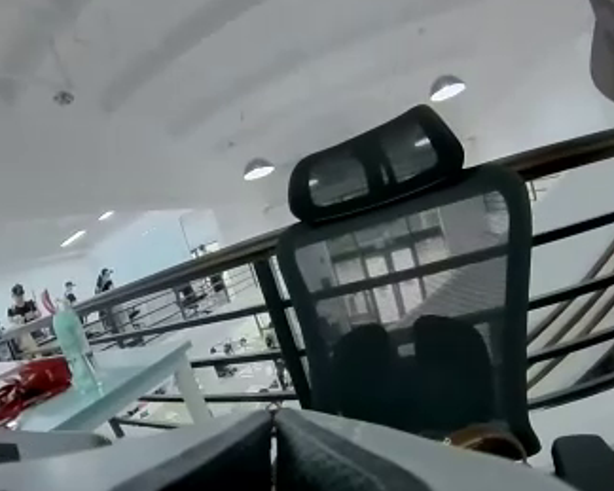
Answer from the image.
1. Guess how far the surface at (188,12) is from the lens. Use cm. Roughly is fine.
241
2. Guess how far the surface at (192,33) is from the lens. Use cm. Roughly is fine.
270
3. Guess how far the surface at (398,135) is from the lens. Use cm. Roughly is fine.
53
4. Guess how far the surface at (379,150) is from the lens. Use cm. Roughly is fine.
56
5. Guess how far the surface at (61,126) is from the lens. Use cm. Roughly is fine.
272
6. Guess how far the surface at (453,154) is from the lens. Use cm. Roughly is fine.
45
